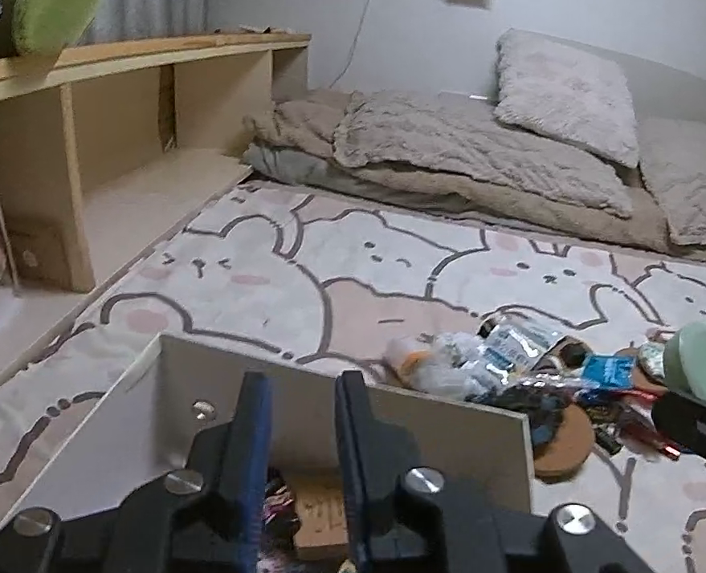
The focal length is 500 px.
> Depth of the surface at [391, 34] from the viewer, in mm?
Close to 1261 millimeters.
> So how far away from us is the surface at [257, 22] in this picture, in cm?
It's roughly 129.4 centimeters from the lens.
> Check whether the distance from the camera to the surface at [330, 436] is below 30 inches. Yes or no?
yes
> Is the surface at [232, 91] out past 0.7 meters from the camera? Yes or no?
yes
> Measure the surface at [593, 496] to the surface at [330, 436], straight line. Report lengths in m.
The distance is about 0.269 meters.
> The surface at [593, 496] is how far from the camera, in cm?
Its depth is about 40.0 centimeters.
